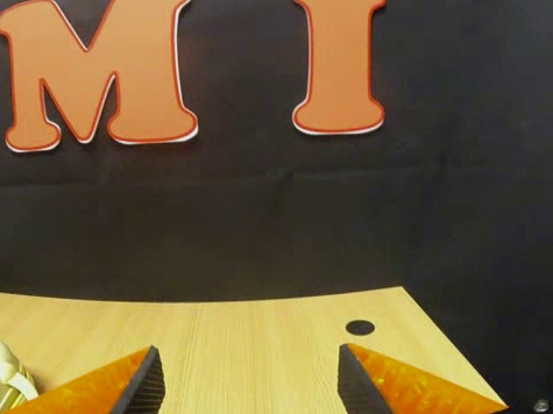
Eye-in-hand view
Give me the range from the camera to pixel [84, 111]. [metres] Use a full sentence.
From the lens, pixel [84, 111] is about 0.538 metres away.
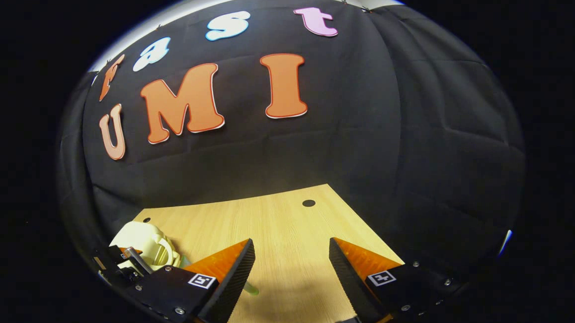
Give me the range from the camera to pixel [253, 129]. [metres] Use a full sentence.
From the lens, pixel [253, 129] is about 0.583 metres away.
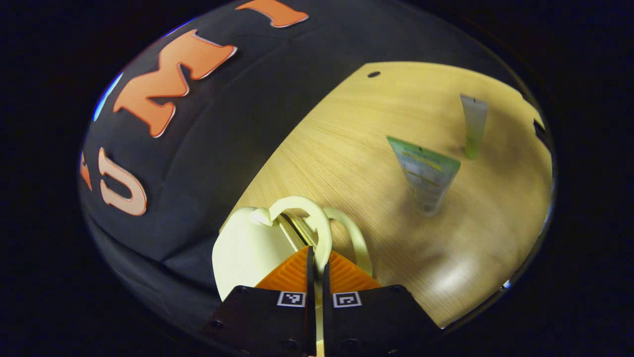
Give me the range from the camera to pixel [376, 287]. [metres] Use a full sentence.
From the lens, pixel [376, 287] is about 0.070 metres away.
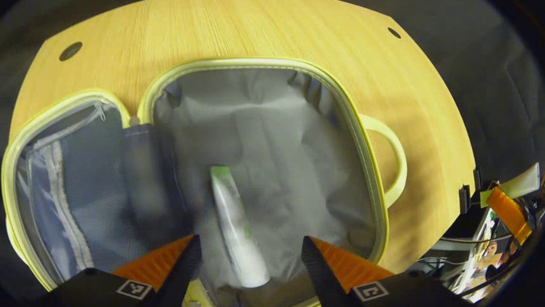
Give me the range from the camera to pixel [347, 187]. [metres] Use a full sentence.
From the lens, pixel [347, 187] is about 0.247 metres away.
